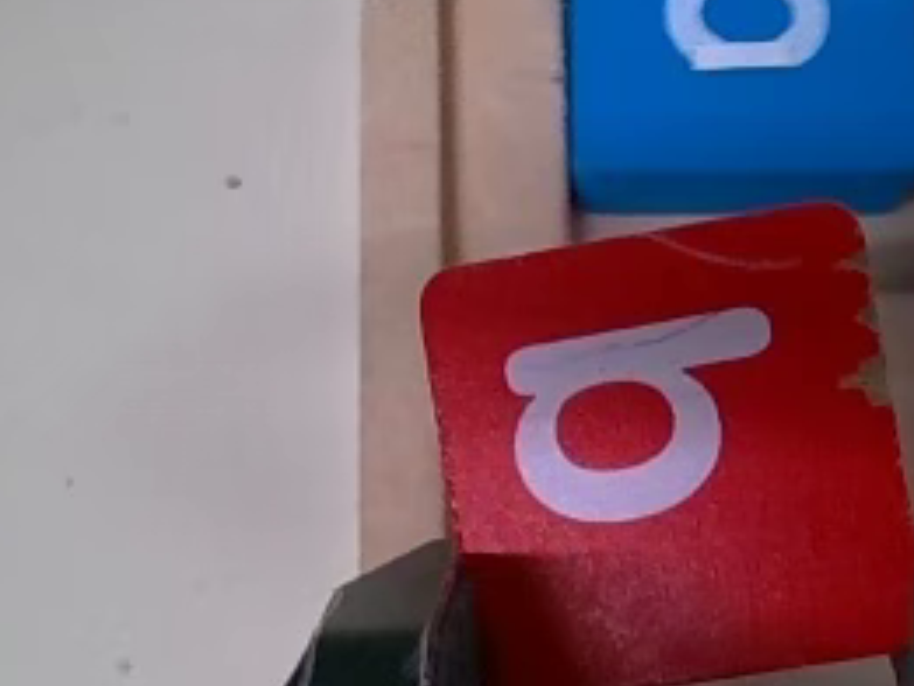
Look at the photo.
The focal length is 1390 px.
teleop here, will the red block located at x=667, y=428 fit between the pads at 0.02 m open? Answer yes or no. no
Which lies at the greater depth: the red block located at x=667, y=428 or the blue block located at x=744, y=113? the blue block
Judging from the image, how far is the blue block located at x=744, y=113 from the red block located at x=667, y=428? 4.3 cm
